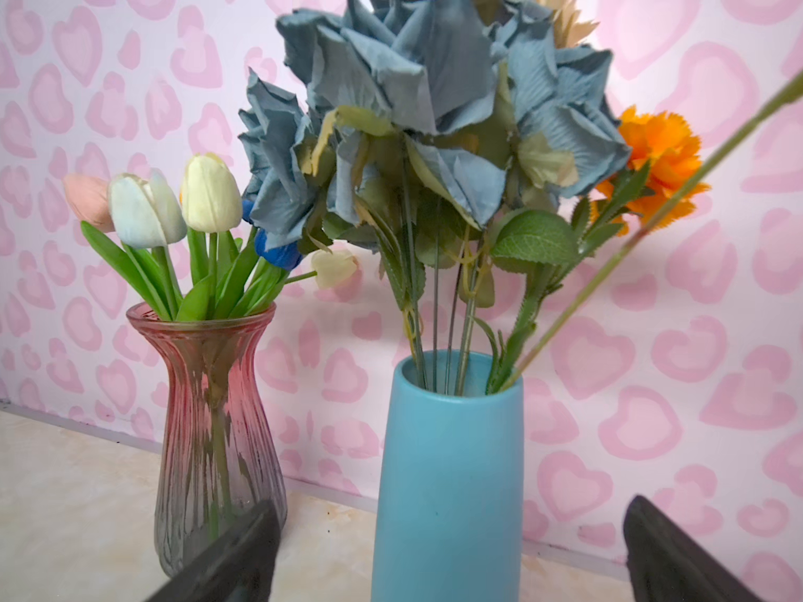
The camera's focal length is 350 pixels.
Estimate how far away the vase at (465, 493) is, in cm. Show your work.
True size ≈ 7.8 cm
Edges: (379, 489), (522, 497)
Size in pixels = √((522 - 379)² + (497 - 489)²) = 143 px
Depth = focal length · true size / size in pixels = 350 · 7.8 / 143 = 19.1 cm
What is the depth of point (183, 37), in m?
0.377
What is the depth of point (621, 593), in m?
0.318
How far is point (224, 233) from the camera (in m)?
0.249
